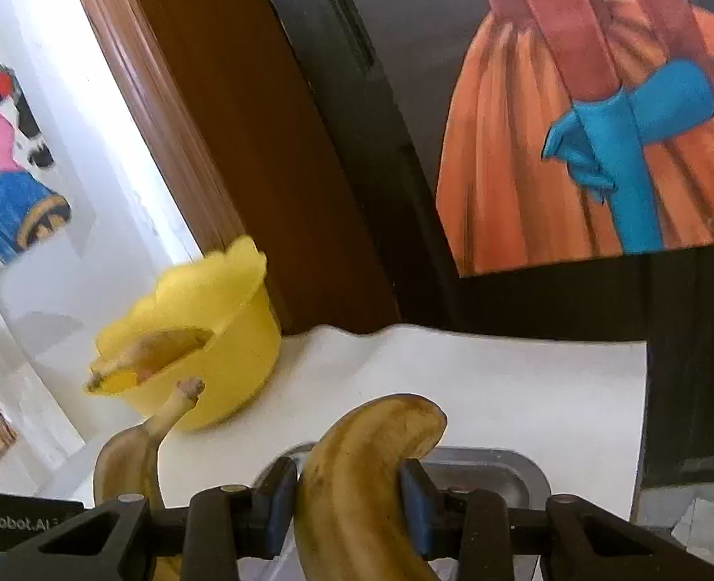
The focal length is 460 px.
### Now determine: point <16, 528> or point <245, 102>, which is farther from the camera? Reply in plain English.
In terms of distance to the camera, between point <16, 528> and point <245, 102> the larger belongs to point <245, 102>.

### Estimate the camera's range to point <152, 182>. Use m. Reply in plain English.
Point <152, 182> has a depth from the camera of 0.508 m.

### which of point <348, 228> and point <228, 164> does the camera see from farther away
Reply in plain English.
In this photo, of point <348, 228> and point <228, 164>, the more distant one is point <348, 228>.

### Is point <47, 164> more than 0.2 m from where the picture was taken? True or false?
True

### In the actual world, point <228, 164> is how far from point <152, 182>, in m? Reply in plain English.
From point <228, 164> to point <152, 182> it is 0.110 m.

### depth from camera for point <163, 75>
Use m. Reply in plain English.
In camera coordinates, point <163, 75> has a depth of 0.418 m.

